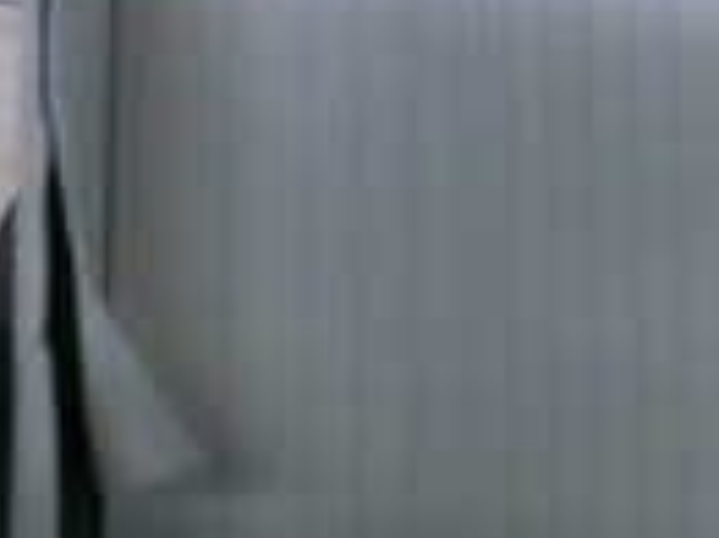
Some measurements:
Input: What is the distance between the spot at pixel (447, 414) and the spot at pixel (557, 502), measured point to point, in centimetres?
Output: 0.8 centimetres.
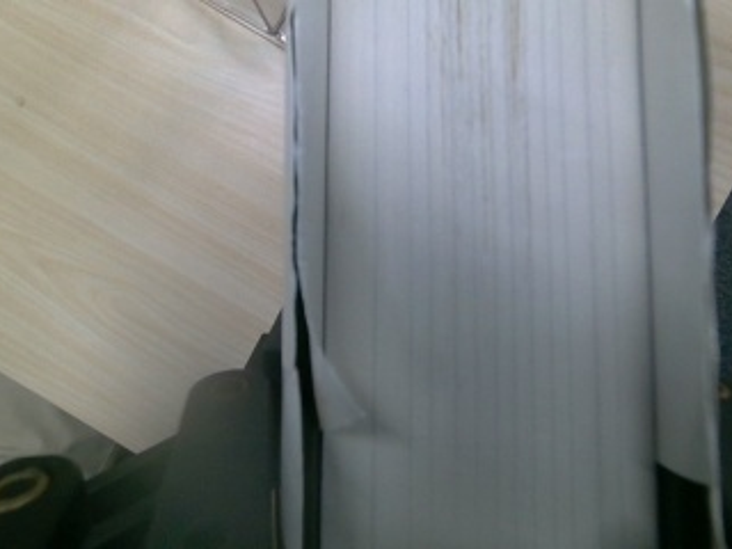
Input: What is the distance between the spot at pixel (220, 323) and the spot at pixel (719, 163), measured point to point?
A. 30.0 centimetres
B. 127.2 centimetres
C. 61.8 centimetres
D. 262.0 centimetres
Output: A
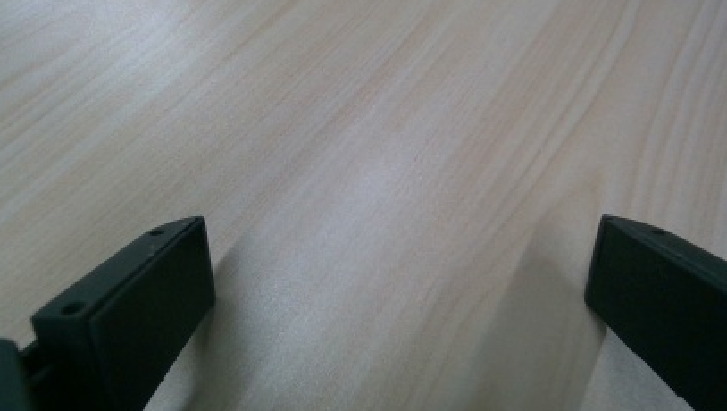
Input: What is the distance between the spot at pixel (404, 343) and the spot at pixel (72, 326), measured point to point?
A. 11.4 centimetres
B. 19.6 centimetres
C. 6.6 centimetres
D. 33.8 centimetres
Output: C
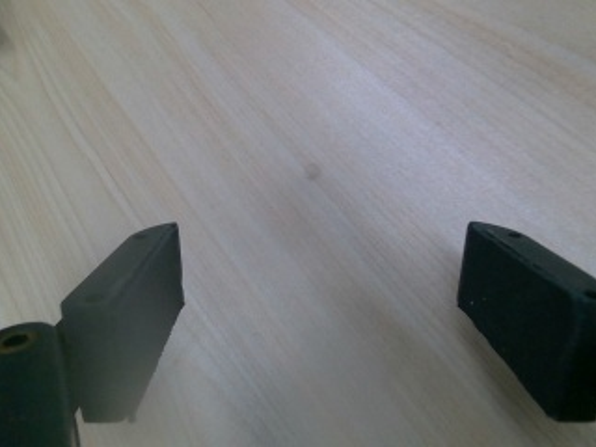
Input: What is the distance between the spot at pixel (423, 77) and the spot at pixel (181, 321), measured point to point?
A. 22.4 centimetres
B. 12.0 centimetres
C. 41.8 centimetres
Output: B
